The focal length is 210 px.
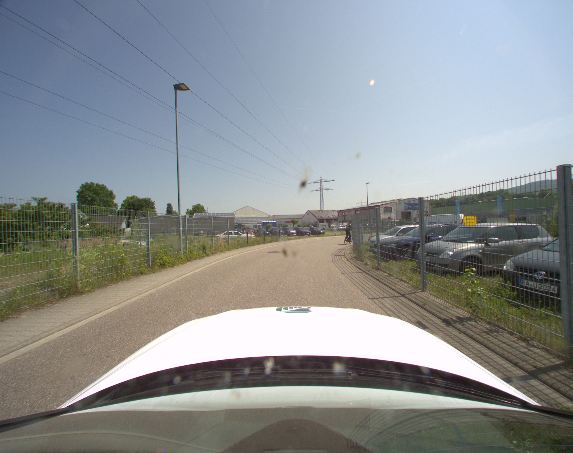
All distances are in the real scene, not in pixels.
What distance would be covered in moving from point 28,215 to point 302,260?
14.9 metres

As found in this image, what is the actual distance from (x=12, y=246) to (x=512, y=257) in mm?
18700

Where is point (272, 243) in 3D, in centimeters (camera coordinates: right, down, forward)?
(-159, 155, 1888)

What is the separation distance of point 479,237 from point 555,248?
3.23 feet

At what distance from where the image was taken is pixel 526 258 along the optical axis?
106 inches

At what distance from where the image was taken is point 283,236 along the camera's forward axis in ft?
72.2

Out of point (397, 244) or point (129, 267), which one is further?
point (129, 267)

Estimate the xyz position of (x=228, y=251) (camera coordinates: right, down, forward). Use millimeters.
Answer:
(-3899, 1612, 13452)

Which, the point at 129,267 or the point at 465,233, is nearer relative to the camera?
the point at 465,233

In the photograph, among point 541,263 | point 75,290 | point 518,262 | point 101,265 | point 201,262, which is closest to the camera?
point 541,263

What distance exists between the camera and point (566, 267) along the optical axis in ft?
7.54

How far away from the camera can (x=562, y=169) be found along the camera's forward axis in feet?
7.65

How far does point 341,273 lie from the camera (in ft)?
23.0

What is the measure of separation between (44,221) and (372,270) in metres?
17.0

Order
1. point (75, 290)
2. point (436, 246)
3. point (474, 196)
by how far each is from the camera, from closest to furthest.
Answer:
1. point (474, 196)
2. point (436, 246)
3. point (75, 290)

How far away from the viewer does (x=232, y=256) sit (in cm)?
1112

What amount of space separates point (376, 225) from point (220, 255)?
7980 mm

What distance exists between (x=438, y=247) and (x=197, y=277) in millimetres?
6342

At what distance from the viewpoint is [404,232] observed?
5511mm

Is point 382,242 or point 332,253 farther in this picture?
point 332,253

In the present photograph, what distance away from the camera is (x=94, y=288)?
520 centimetres

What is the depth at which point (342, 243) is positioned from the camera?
61.3 feet

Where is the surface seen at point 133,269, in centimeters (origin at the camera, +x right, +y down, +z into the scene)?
(-506, 142, 691)
